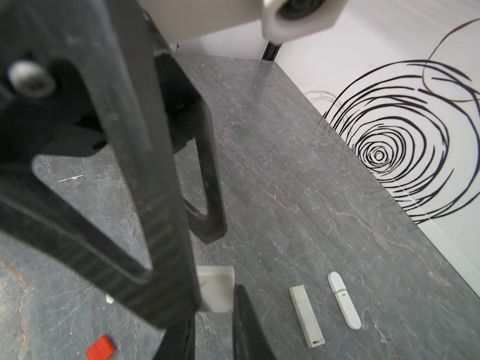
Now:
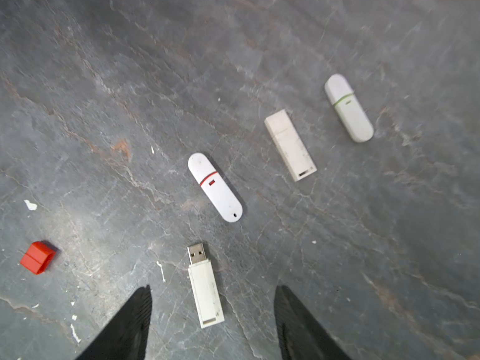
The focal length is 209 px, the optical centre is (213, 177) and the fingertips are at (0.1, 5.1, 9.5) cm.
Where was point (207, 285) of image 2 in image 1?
out of view
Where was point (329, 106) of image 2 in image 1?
[331, 292]
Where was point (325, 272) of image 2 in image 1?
out of view
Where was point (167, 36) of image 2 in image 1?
[233, 207]
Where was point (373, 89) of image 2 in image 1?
[357, 290]
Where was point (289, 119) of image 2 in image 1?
[306, 294]
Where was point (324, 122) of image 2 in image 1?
[328, 303]
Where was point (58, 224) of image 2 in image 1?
[124, 324]
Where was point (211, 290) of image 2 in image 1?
out of view
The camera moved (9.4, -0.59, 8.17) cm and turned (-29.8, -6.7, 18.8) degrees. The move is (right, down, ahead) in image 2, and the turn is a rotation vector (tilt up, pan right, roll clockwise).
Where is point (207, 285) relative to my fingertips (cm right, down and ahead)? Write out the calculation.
Match in image 1: out of view, so can't triangulate
Depth by eye: about 15.5 cm
Right of the camera: about -0.4 cm
Down from the camera: about 7.5 cm
From the fingertips = (right, down, depth) - fingertips = (-0.4, 7.5, 15.5) - (0.1, 5.1, 9.5) = (-0.5, 2.4, 6.0) cm
Between the fingers? no
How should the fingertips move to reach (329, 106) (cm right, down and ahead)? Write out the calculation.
Match in image 1: (331, 292)
Lens distortion: small
Corrected for the turn = (331, 292) rotated by (29.8, 6.7, -18.8) degrees = (367, 133)
Parallax in x = 367 - 329 = 38 px
Pixels from centre = 367 - 213 = 154 px
Depth = (focal length * move right - pixels from centre * move ahead) / parallax = (209 * 9.4 - 154 * 8.17) / 38 = (1964.6 - 1258.18) / 38 = 706.42 / 38 = 18.6 cm
Right of the camera: about 10.4 cm
Down from the camera: about -5.9 cm
From the fingertips = (right, down, depth) - fingertips = (10.4, -5.9, 18.6) - (0.1, 5.1, 9.5) = (10.3, -11.0, 9.1) cm
Between the fingers? no
